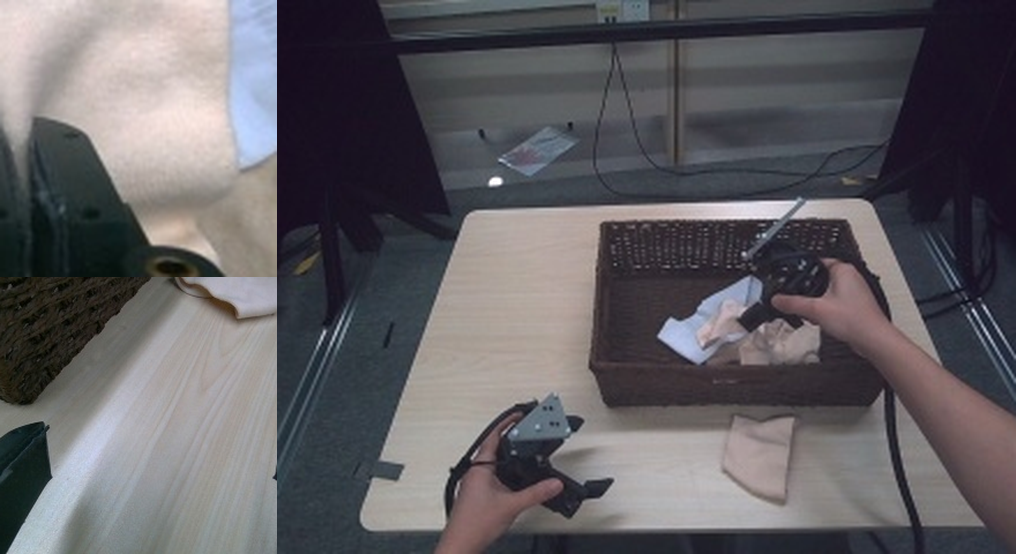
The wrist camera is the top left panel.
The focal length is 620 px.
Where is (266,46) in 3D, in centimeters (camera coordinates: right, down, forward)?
(3.6, -2.7, 20.0)

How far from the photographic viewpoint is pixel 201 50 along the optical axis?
5.72 inches

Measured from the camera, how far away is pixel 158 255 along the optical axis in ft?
0.253

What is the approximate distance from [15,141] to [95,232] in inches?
1.78

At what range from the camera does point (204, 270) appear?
0.076m

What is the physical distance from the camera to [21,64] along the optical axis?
0.123 meters

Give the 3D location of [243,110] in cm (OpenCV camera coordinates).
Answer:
(2.9, -0.8, 19.5)

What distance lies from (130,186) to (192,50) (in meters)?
0.033

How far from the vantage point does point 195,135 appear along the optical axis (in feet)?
0.485

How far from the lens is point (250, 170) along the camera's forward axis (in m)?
0.193

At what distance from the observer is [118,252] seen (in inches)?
3.16

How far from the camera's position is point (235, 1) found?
0.204 metres

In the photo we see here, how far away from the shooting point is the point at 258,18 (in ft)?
0.664

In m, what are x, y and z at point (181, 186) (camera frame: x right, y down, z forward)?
(0.009, 0.011, 0.148)

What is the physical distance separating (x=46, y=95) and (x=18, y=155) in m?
0.018
